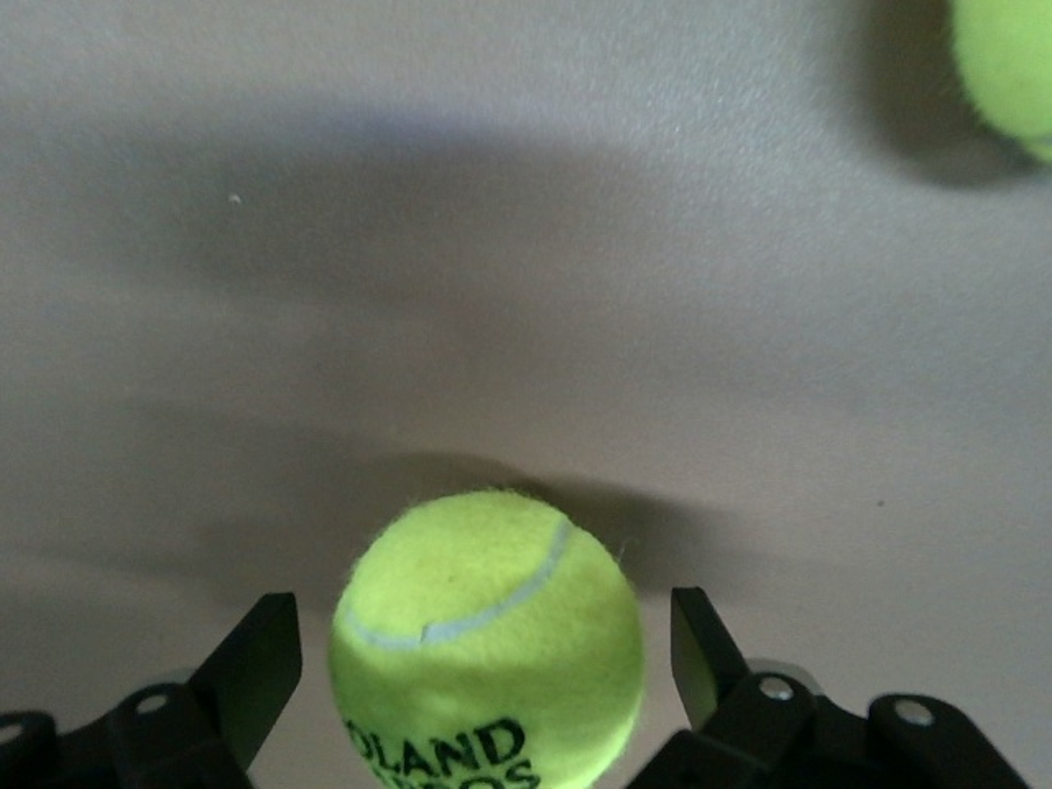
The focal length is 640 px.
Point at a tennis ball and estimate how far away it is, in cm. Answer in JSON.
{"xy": [487, 640], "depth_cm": 11.3}
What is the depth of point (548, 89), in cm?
12.7
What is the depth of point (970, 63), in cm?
10.2
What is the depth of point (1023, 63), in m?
0.093
